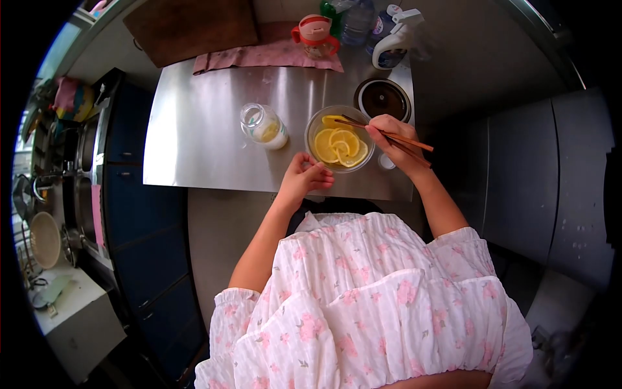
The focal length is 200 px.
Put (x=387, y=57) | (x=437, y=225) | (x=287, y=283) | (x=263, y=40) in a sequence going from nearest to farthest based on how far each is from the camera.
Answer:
(x=287, y=283), (x=437, y=225), (x=387, y=57), (x=263, y=40)

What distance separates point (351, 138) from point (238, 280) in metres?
0.36

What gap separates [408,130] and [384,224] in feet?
0.50

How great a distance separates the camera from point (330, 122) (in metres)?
0.41

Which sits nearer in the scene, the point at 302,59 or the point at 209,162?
the point at 302,59

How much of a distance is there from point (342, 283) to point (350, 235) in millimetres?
88

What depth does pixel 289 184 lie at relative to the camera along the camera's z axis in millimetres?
358

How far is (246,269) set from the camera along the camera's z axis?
33.0 cm

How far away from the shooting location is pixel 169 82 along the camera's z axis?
4.094ft

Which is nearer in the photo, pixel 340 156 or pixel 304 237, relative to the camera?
pixel 304 237

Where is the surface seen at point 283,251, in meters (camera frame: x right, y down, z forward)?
(-0.043, 0.069, 0.249)

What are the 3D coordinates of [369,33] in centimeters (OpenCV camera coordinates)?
(13.4, -41.5, 36.6)

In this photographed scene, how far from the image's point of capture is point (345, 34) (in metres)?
0.39

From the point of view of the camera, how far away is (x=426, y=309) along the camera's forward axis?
137 mm

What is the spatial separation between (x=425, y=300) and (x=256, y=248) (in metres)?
0.28

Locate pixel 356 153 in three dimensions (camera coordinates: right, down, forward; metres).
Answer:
(0.083, -0.092, 0.406)

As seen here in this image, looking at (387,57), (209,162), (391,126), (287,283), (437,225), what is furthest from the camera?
(209,162)

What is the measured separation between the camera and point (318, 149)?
16.90 inches

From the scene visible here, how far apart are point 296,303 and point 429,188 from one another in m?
0.28

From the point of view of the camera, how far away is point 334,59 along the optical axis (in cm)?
42.0

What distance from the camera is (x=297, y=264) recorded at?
22.8 centimetres

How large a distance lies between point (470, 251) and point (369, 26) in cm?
52.5
